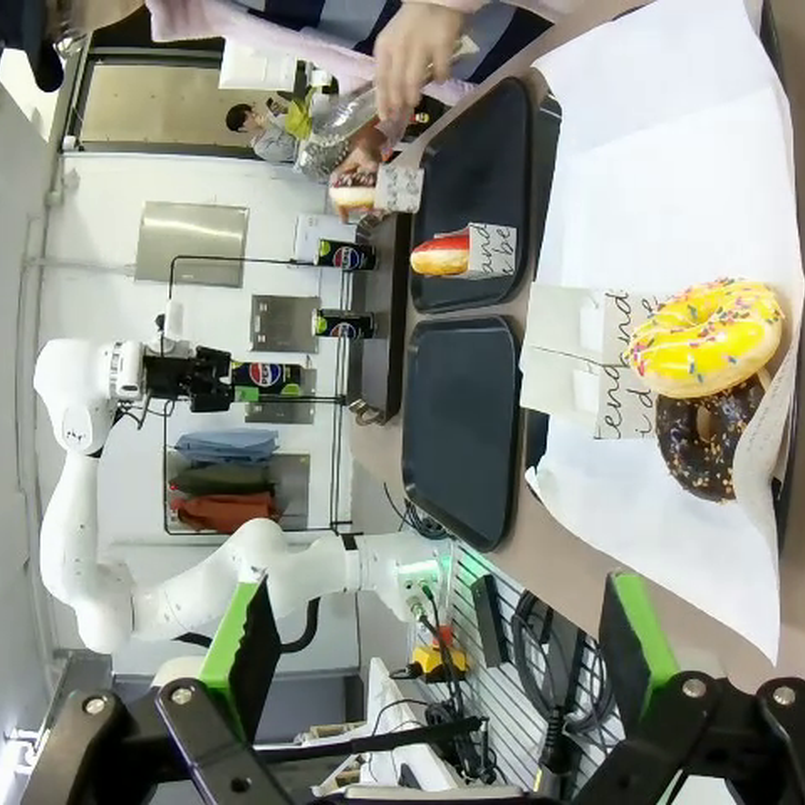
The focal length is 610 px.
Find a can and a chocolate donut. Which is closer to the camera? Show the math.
Can: at (336, 252), depth ≈ 102.4 cm
Chocolate donut: at (700, 462), depth ≈ 32.2 cm
Compare the depths: 32.2 < 102.4
Closer to the camera: chocolate donut
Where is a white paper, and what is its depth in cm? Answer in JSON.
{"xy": [675, 193], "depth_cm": 36.7}
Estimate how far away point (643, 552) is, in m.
0.409
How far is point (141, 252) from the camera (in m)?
4.173
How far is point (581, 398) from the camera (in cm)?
41.5
